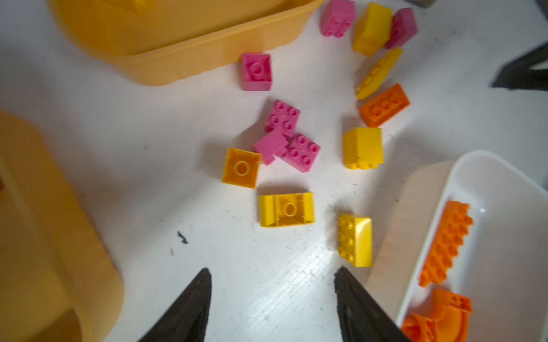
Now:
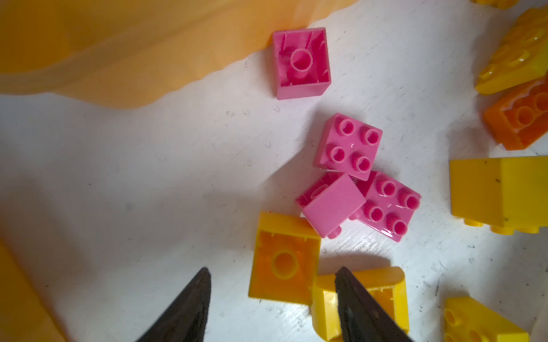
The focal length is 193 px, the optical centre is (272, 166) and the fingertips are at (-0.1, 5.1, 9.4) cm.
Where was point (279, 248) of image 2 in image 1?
[239, 160]
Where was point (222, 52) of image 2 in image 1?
[213, 60]
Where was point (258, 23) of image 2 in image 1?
[233, 48]
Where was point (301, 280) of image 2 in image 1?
[250, 176]
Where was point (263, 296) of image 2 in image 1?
[229, 182]
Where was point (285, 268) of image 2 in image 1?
[242, 170]
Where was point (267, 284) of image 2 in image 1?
[232, 177]
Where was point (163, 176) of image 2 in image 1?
[171, 129]
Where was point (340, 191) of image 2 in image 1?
[274, 136]
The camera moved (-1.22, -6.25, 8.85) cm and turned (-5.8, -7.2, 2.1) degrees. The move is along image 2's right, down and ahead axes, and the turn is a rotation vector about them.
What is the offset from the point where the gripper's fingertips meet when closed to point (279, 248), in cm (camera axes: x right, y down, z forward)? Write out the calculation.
Match in image 1: (239, 160)
Lens distortion: small
Corrected for the turn = (239, 160) rotated by (5.8, 7.2, -2.1) degrees = (263, 141)
Disparity in y = 141 - 248 = -107 px
Pixels from centre = 141 - 166 = -25 px
Depth = (focal length · move down - pixels from centre · move ahead) / disparity = (193 · (-6.25) - (-25) · 8.85) / (-107) = (-1206.25 - (-221.25)) / (-107) = -985 / (-107) = 9.2 cm
Right of the camera ≈ 0.3 cm
Down from the camera ≈ 3.7 cm
From the fingertips = (right, down, depth) - fingertips = (0.3, 3.7, 9.2) - (-0.1, 5.1, 9.4) = (0.4, -1.4, -0.2) cm
Is that point where the fingertips would close? maybe
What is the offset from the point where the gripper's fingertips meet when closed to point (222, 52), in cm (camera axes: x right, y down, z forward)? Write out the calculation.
Match in image 1: (213, 60)
Lens distortion: small, but non-square pixels can throw off triangulation
Estimated depth ≈ 10.7 cm
Right of the camera ≈ -2.8 cm
Down from the camera ≈ -6.0 cm
From the fingertips = (right, down, depth) - fingertips = (-2.8, -6.0, 10.7) - (-0.1, 5.1, 9.4) = (-2.7, -11.1, 1.3) cm
Is that point where the fingertips would close? no
